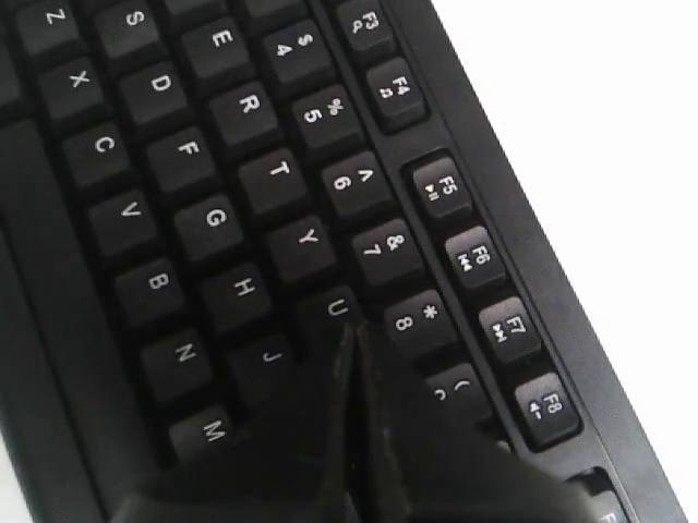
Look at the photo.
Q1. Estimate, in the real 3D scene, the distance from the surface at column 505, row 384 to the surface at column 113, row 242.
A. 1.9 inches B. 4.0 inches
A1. B.

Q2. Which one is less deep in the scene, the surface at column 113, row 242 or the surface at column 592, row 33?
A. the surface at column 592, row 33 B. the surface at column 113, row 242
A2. B.

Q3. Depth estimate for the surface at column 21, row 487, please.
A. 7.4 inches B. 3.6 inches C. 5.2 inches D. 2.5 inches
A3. C.

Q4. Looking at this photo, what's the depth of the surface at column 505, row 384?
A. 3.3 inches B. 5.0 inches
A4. B.

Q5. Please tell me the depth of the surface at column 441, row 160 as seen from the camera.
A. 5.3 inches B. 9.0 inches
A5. A.

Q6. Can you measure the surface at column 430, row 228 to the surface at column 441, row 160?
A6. 0.7 inches

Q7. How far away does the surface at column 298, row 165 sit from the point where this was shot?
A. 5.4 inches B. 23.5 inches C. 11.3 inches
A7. A.

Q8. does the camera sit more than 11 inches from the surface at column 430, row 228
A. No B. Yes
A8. A.

